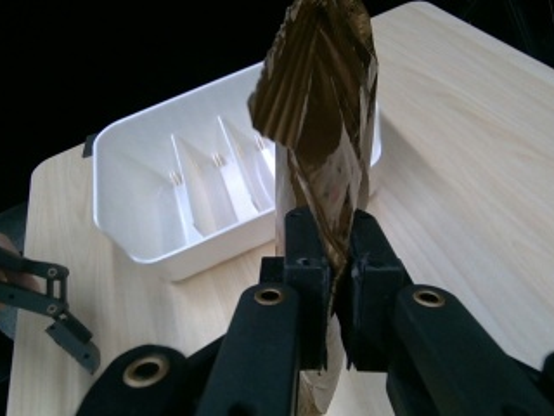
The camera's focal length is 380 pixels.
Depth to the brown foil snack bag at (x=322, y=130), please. 0.085m.
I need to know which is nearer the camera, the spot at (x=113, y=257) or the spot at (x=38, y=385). The spot at (x=38, y=385).
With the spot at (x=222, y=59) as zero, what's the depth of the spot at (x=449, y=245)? -0.786m.
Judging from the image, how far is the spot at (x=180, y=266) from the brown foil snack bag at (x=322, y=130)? 0.258m.
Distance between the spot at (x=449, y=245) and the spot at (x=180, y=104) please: 0.271m.
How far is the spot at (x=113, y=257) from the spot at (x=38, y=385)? 0.123m.
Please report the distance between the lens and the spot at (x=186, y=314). 0.323m.
